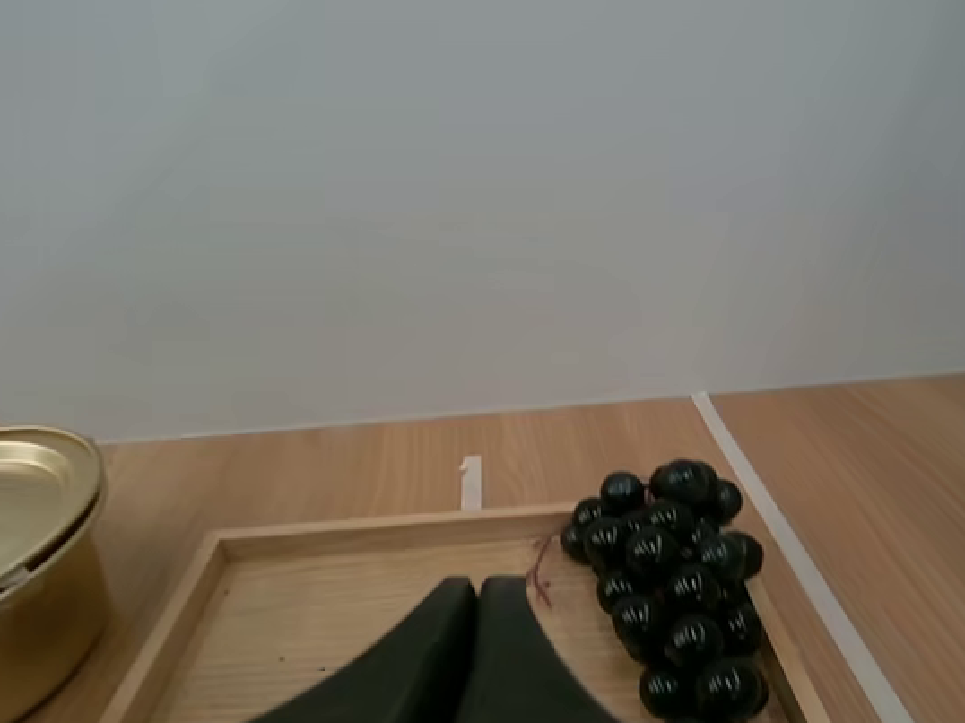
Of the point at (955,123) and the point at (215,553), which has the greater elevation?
The point at (955,123)
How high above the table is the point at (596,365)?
Approximately 49 mm
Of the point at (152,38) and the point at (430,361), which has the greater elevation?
The point at (152,38)
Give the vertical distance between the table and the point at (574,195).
Approximately 165 mm
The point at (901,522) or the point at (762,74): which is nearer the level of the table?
The point at (901,522)
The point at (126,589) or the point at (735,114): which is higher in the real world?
The point at (735,114)
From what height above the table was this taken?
Approximately 239 mm
